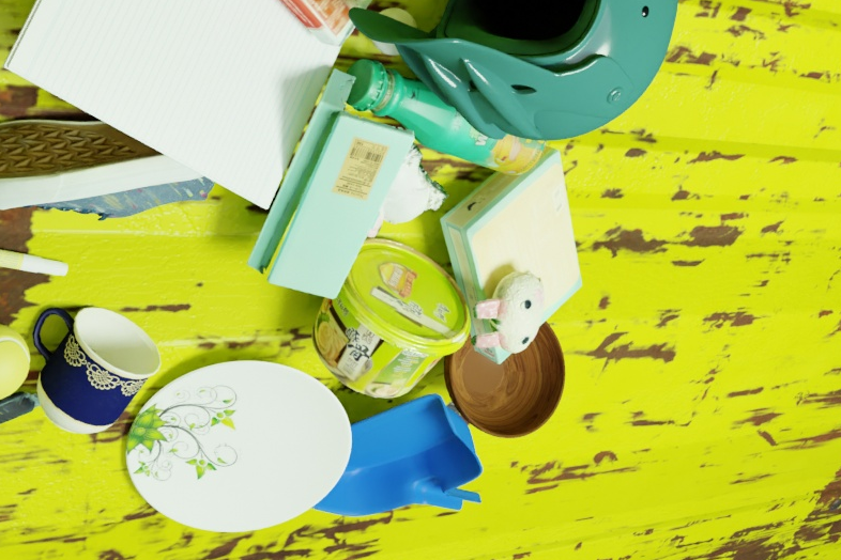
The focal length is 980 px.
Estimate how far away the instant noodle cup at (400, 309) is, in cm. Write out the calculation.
Opposite edges: (435, 262), (347, 388)
Physical size ≈ 14.9 cm
Apparent size = √((435 - 347)² + (388 - 262)²) = 154 px
Distance from the camera = focal length × physical size / apparent size = 980 × 14.9 / 154 = 94.8 cm
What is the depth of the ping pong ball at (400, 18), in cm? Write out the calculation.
Opposite edges: (405, 9), (378, 52)
Physical size ≈ 4.3 cm
Apparent size = √((405 - 378)² + (52 - 9)²) = 51 px
Distance from the camera = focal length × physical size / apparent size = 980 × 4.3 / 51 = 82.6 cm
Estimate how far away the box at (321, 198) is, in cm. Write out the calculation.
Opposite edges: (353, 78), (263, 274)
Physical size ≈ 18.5 cm
Apparent size = √((353 - 263)² + (274 - 78)²) = 216 px
Distance from the camera = focal length × physical size / apparent size = 980 × 18.5 / 216 = 83.9 cm
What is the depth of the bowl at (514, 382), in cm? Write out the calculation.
Opposite edges: (448, 392), (564, 363)
Physical size ≈ 13.5 cm
Apparent size = √((564 - 448)² + (392 - 363)²) = 120 px
Distance from the camera = focal length × physical size / apparent size = 980 × 13.5 / 120 = 110.2 cm
